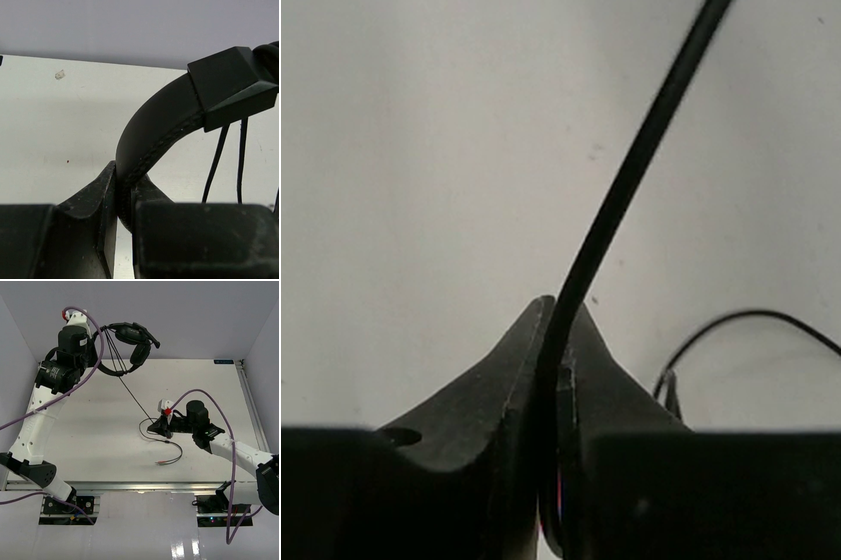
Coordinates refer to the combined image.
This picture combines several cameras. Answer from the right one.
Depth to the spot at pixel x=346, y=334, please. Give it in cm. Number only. 31.9
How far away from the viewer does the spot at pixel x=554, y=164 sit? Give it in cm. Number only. 35.2
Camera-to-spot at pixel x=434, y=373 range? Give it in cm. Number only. 31.1
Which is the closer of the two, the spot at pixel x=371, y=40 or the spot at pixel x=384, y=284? spot at pixel x=384, y=284
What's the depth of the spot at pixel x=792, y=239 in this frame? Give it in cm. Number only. 33.3
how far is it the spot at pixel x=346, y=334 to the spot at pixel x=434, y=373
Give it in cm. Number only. 4.6
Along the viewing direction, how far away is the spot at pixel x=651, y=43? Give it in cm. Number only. 38.1
